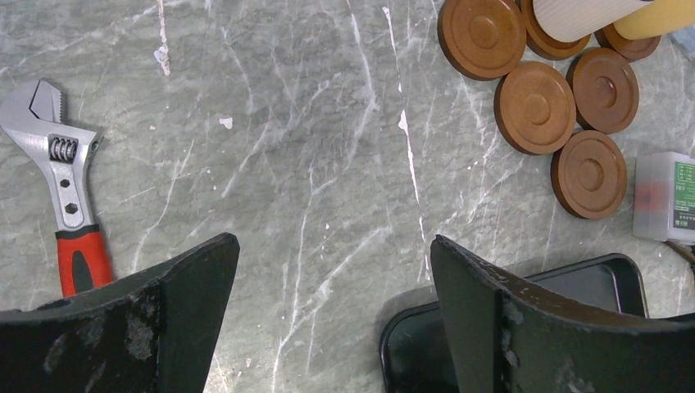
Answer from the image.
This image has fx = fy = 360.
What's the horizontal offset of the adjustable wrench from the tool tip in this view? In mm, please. Left by 225 mm
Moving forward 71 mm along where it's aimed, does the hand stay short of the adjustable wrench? Yes
